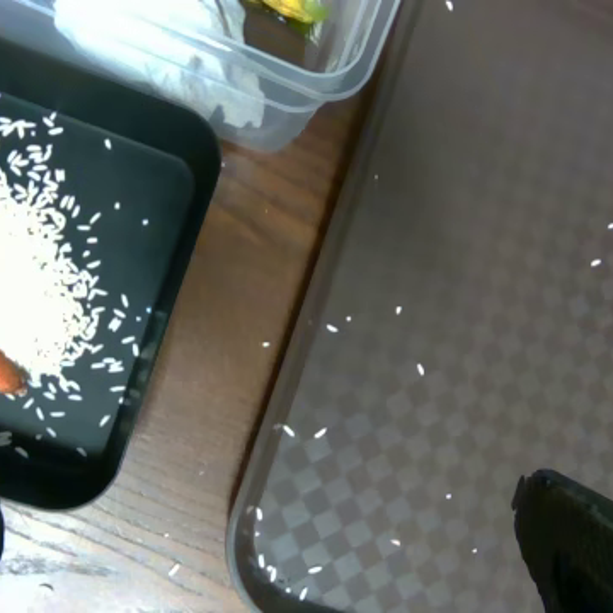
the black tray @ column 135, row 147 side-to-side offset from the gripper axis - left: 6.1 centimetres
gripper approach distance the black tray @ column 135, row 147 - 22.2 centimetres
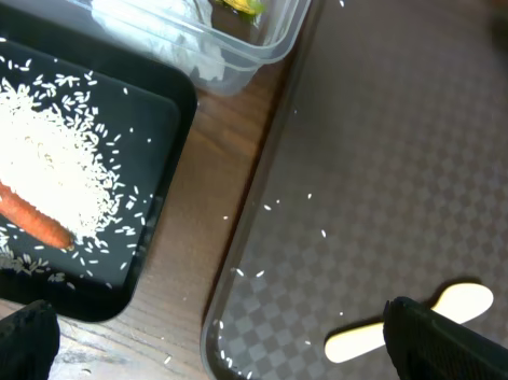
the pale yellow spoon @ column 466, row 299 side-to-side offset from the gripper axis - right: 22.3 centimetres
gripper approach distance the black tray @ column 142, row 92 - 22.2 centimetres
